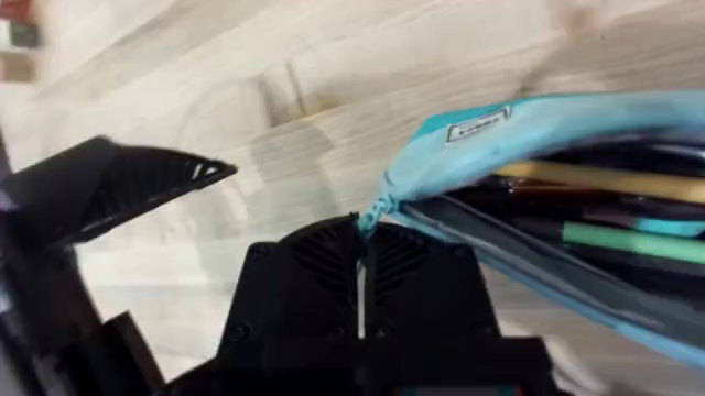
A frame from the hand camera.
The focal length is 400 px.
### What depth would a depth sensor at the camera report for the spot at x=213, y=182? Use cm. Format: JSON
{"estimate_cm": 23.0}

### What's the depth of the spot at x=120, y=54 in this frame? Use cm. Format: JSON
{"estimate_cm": 43.5}

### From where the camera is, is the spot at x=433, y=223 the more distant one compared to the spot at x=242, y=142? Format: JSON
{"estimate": false}

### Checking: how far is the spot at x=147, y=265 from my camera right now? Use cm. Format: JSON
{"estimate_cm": 47.3}

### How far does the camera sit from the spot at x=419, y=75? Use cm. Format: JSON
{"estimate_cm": 27.0}

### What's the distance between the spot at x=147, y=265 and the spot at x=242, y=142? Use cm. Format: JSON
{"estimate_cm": 22.4}

